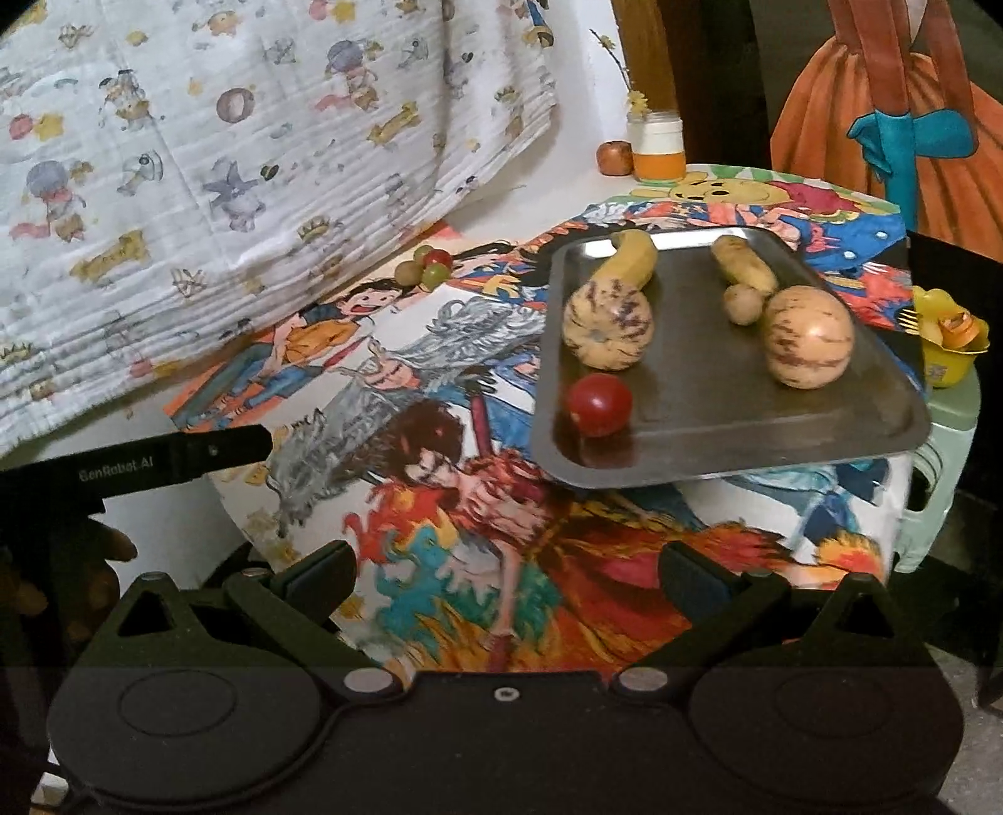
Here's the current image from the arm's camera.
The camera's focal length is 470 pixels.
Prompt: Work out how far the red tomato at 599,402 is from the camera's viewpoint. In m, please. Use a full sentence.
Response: From where the picture was taken, the red tomato at 599,402 is about 0.207 meters away.

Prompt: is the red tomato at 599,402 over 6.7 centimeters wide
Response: no

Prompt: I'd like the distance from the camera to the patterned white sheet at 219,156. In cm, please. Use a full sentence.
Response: The distance from the camera to the patterned white sheet at 219,156 is 29.4 centimeters.

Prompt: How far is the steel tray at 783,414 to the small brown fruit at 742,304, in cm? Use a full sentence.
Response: In the real scene, the steel tray at 783,414 and the small brown fruit at 742,304 are separated by 8.8 centimeters, point to point.

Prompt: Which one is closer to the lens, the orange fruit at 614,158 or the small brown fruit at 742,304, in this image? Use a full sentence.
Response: From the camera's viewpoint, the closer of the orange fruit at 614,158 and the small brown fruit at 742,304 is the small brown fruit.

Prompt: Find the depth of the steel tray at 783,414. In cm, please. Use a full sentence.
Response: From where the picture was taken, the steel tray at 783,414 is about 20.2 centimeters away.

